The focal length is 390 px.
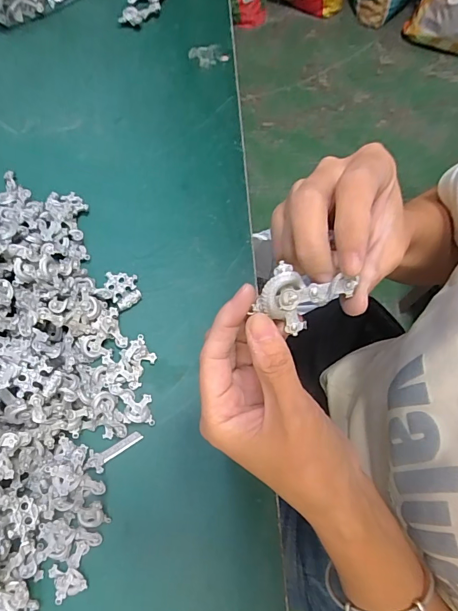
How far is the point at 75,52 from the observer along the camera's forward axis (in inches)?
21.25

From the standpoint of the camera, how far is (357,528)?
0.190 metres

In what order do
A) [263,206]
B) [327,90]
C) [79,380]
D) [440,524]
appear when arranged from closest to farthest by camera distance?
[440,524], [79,380], [263,206], [327,90]

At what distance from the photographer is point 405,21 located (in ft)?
6.013

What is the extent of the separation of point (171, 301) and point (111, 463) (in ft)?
0.552

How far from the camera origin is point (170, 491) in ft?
1.057

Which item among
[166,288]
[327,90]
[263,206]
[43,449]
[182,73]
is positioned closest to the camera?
[43,449]

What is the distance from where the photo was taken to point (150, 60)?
0.534m

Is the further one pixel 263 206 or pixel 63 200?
pixel 263 206

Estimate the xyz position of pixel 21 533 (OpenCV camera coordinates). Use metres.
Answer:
(-0.166, 0.181, 0.264)

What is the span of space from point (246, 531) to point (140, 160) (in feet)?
1.316

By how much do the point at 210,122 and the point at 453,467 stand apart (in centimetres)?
42.5

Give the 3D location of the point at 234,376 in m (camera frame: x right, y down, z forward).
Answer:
(0.002, 0.043, 0.218)

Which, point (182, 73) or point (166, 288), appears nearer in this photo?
point (166, 288)

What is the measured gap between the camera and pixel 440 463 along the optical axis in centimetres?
24.0

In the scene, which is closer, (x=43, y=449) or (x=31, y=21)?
(x=43, y=449)

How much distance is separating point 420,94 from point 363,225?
67.18 inches

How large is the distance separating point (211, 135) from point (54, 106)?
0.185 metres

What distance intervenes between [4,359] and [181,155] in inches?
11.63

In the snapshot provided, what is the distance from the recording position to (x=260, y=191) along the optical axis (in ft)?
4.637

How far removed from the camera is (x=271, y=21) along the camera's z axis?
177.9 cm

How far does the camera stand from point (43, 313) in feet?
1.116

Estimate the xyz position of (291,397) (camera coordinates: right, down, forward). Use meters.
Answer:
(0.029, 0.046, 0.186)
